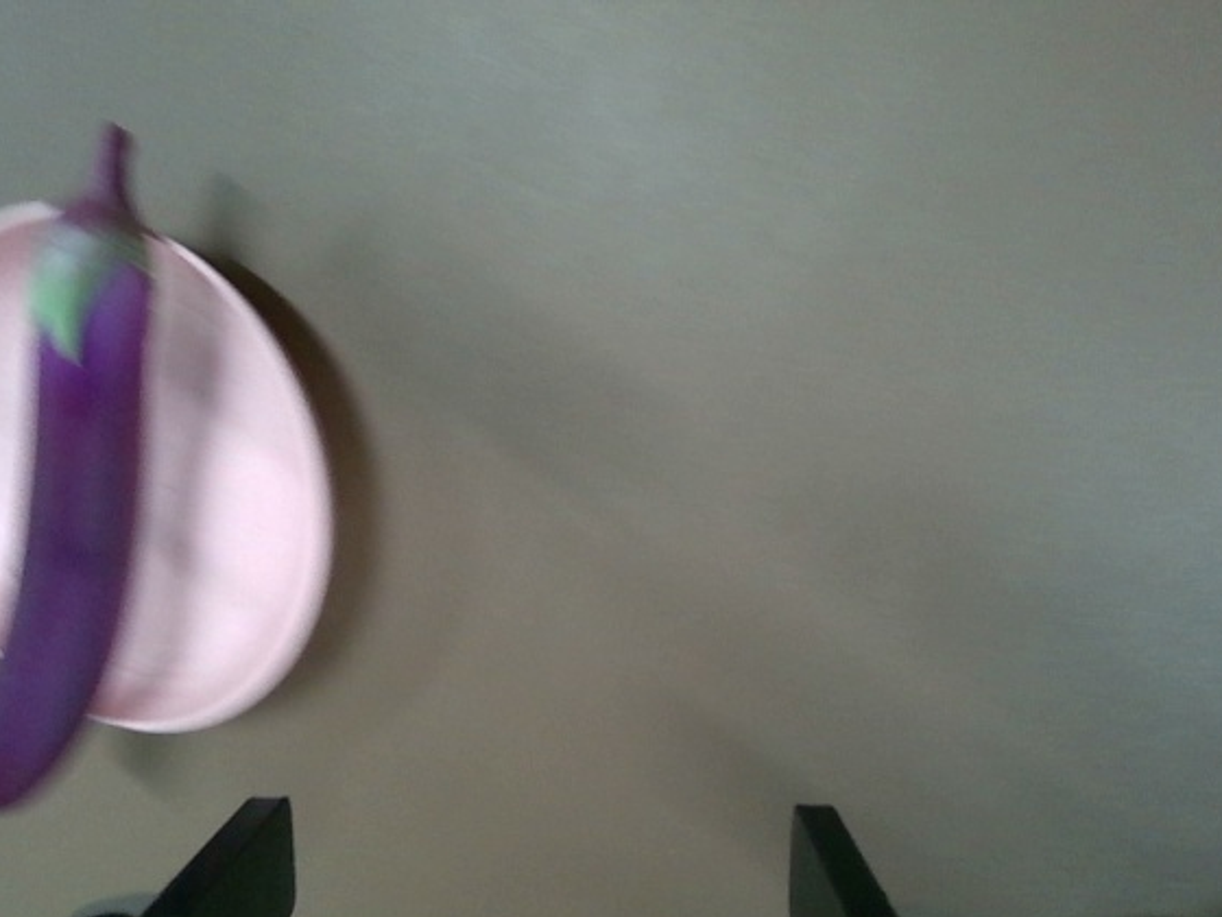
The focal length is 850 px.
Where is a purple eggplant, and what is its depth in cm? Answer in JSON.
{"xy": [92, 284], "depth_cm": 23.9}
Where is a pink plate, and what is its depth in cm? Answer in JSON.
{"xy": [232, 562], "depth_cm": 32.1}
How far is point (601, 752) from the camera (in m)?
0.311
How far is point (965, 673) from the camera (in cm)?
27.0
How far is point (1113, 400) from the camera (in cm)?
24.2
